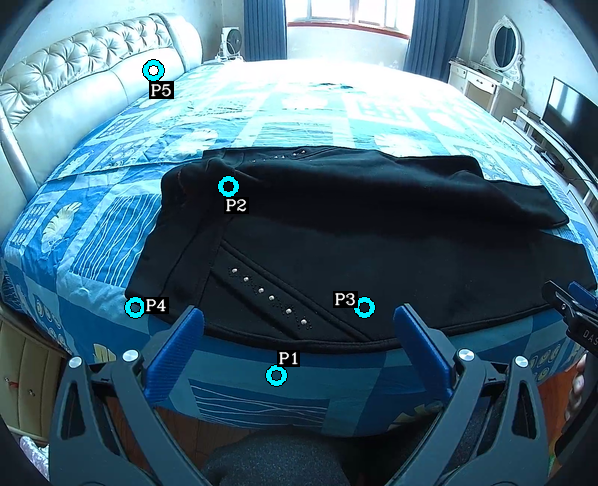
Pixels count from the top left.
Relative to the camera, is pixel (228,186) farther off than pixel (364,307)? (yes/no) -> Yes.
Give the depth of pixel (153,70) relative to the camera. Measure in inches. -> About 31.7 inches from the camera.
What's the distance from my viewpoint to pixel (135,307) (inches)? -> I'd estimate 7.5 inches.
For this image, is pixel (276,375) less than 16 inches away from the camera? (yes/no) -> Yes.
